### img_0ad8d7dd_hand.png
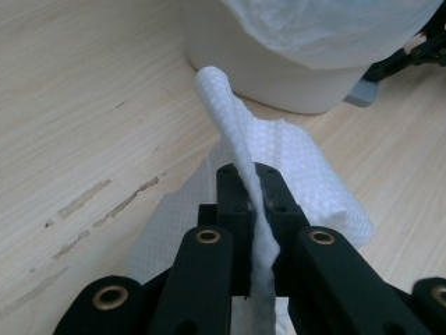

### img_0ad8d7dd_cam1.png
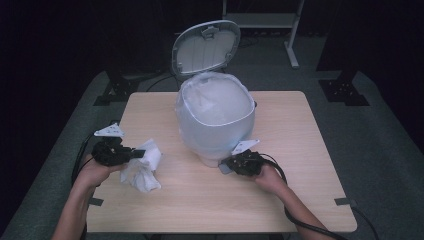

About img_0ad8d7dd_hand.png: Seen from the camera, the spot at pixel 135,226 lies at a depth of 0.23 metres.
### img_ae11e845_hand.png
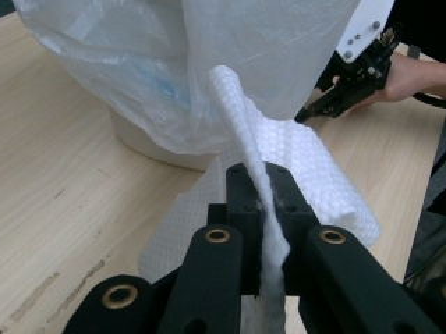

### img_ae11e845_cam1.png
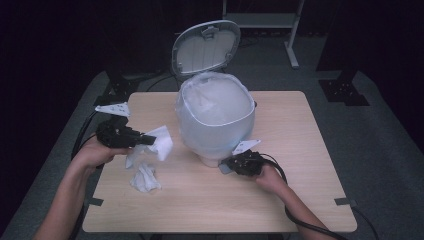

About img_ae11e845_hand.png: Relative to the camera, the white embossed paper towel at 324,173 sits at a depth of 0.14 metres.
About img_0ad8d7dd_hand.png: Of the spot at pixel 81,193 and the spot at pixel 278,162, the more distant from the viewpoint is the spot at pixel 81,193.
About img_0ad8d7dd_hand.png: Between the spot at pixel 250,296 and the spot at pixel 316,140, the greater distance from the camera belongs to the spot at pixel 316,140.
